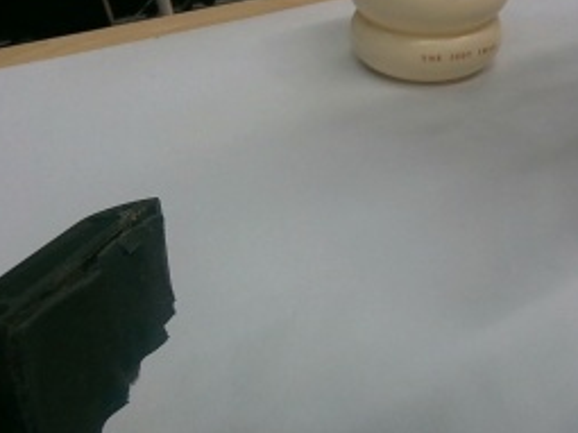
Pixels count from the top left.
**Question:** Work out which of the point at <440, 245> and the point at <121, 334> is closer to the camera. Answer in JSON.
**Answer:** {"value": "point at <121, 334>"}

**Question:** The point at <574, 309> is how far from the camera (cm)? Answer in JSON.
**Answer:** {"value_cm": 17.5}

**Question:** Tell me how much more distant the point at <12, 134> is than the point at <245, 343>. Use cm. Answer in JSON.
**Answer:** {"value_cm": 12.5}

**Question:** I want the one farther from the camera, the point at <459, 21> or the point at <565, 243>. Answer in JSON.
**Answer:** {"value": "point at <459, 21>"}

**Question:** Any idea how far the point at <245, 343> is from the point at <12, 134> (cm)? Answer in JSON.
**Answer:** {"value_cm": 21.2}

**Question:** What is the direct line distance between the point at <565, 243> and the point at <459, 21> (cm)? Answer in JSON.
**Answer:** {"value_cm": 14.8}

